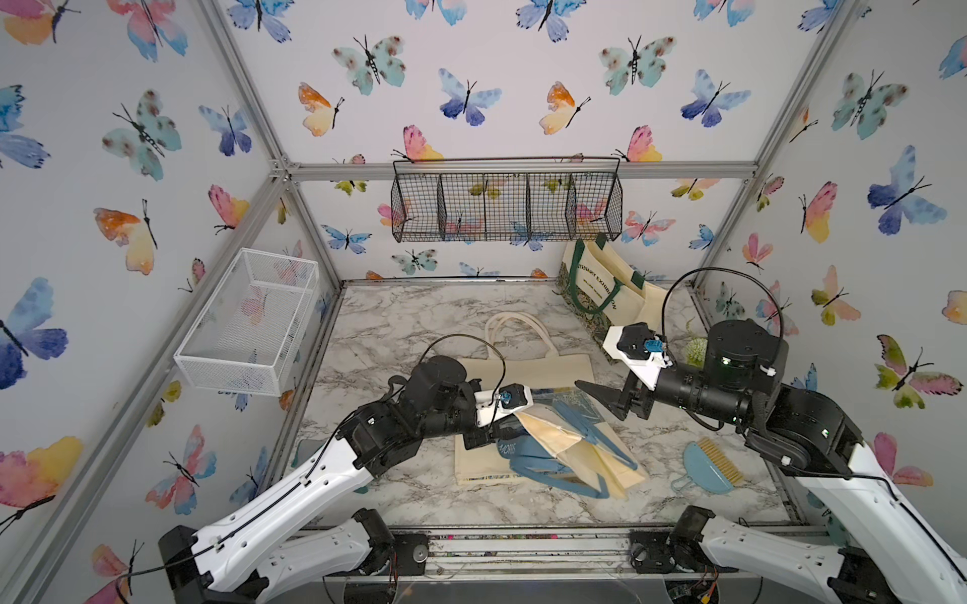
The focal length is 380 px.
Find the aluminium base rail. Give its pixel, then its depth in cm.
(659, 553), 75.0 cm
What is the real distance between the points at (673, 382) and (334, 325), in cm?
97.8
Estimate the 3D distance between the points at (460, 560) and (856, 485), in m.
0.65
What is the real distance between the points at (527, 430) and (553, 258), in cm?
71.9
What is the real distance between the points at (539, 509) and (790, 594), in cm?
48.7
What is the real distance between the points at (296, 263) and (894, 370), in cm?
110.8
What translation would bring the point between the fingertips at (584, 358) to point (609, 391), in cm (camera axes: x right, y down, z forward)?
1.5, 3.5, -7.0
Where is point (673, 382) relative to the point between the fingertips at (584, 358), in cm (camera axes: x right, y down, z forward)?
8.8, 2.0, -8.8
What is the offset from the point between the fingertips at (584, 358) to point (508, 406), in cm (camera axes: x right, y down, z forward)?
-11.1, 6.7, -1.4
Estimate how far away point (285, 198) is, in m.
0.98
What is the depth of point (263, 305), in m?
0.92
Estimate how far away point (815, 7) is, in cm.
72.6
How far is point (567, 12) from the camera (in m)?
0.73
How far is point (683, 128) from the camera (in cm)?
89.6
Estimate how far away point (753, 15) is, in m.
0.73
